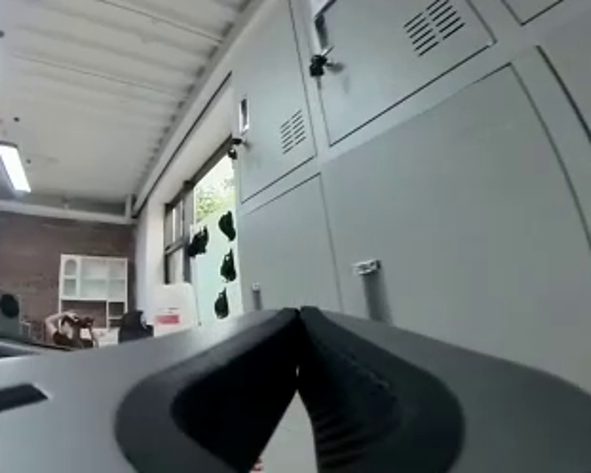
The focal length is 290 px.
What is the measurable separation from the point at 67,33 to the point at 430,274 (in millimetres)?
2441

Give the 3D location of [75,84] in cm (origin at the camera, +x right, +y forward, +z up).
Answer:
(-188.0, 181.9, 116.2)

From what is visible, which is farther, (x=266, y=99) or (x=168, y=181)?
(x=168, y=181)

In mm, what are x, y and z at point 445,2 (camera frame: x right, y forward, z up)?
(185, 243, 273)

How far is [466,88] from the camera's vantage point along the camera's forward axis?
0.801ft

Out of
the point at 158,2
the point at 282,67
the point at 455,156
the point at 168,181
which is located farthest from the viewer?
the point at 168,181

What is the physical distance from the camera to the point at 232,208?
2.44 m

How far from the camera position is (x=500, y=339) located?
0.23m

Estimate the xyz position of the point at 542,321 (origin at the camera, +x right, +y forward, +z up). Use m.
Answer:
(0.210, 0.205, -0.085)

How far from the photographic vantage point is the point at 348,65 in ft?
1.23

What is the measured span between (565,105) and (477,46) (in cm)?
11.4

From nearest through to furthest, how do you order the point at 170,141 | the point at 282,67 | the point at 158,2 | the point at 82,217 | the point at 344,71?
the point at 344,71 → the point at 282,67 → the point at 158,2 → the point at 170,141 → the point at 82,217

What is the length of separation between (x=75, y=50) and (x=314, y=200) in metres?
2.32

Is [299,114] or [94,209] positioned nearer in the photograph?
[299,114]

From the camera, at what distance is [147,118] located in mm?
2489

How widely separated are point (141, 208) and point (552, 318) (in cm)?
498.9

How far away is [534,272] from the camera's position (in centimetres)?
20.9

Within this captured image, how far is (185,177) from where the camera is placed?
3.27 metres

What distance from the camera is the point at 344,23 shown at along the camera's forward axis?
376mm

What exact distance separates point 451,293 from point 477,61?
0.803 feet

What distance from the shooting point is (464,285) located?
26.3 centimetres

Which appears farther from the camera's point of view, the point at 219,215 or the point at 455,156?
the point at 219,215

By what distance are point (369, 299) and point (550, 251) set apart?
0.683 ft
